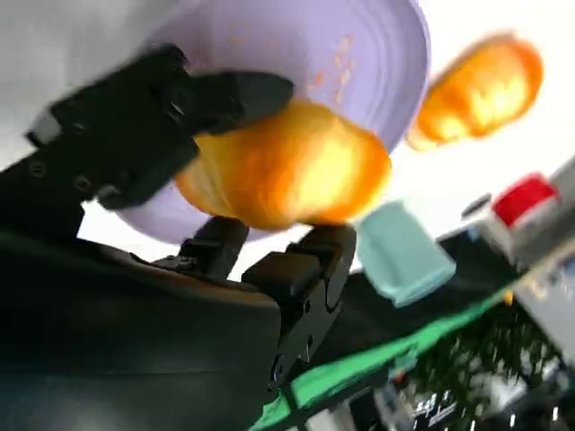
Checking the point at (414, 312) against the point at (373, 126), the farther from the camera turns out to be the point at (414, 312).
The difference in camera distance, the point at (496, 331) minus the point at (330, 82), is 3.249 m.
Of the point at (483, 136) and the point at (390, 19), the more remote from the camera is the point at (483, 136).
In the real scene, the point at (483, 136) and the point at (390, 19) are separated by 0.151 m, point to point.
